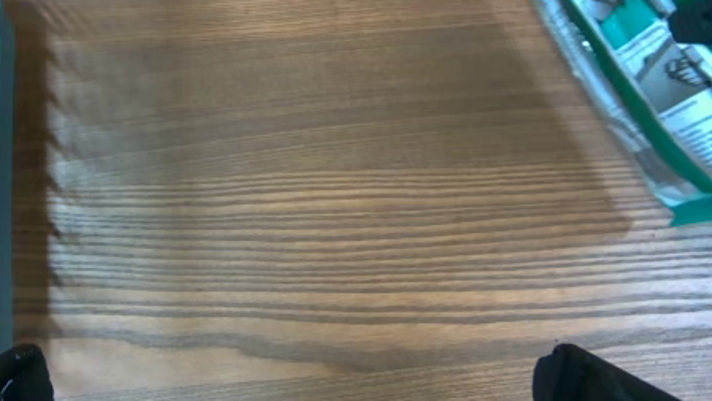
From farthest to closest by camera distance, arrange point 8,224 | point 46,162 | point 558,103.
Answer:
1. point 558,103
2. point 46,162
3. point 8,224

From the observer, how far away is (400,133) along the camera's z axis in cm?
41.4

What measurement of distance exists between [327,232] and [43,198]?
8.71 inches

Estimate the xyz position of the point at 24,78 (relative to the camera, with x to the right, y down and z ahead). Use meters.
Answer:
(-0.273, -0.101, 0.395)

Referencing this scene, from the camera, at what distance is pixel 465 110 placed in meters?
0.424

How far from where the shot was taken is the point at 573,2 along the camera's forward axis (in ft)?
1.193

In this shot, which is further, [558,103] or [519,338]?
[558,103]

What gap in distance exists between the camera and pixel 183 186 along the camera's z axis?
38.7cm

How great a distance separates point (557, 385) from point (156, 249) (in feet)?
1.093

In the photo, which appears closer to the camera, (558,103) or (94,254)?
(94,254)

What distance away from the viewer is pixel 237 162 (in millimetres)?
395

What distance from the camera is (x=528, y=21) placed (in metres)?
0.449

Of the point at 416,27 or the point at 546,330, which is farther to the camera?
the point at 416,27

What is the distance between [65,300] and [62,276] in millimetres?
18

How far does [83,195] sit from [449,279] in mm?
286

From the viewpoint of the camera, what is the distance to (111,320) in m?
0.359

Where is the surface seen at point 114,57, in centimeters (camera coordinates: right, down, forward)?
(-20.0, -11.9, 40.6)

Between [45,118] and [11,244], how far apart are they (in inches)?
4.10

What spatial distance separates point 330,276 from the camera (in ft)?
1.255

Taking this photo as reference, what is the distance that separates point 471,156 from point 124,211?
273 millimetres

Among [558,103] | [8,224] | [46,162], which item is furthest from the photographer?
[558,103]

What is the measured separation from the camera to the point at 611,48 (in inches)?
13.74

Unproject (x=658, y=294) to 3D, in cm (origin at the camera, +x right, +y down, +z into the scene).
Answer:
(22.2, 6.9, 40.5)
